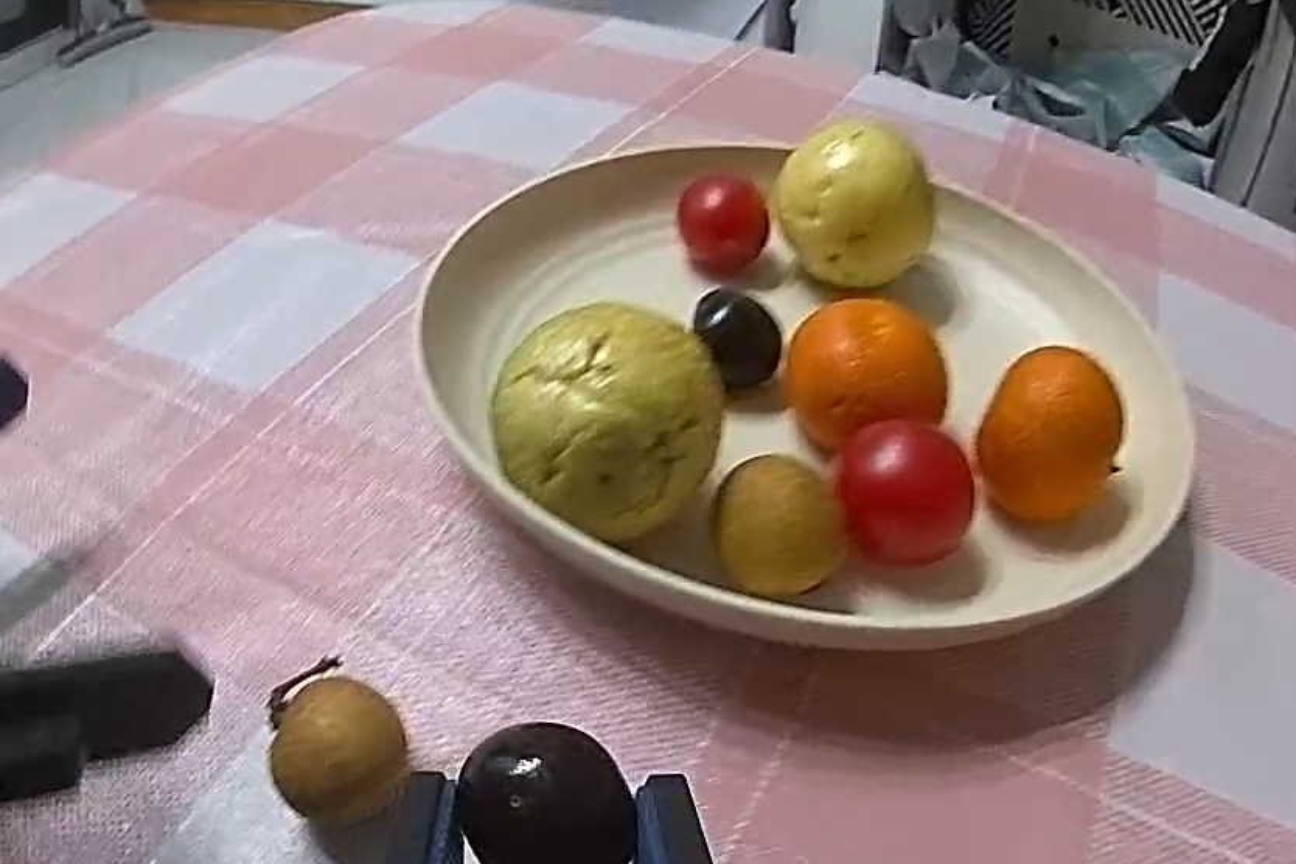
**Question:** If I flick the small brown fruit near <337, 738> sideways toward whichever left-or-right border of the image is closest, does it go left or right?
**Answer:** left

**Question:** If a tool must reach the small brown fruit near <337, 738> from the side not facing the small dark fruit near <544, 808>, is that left or right, from the camera's view?
**Answer:** left

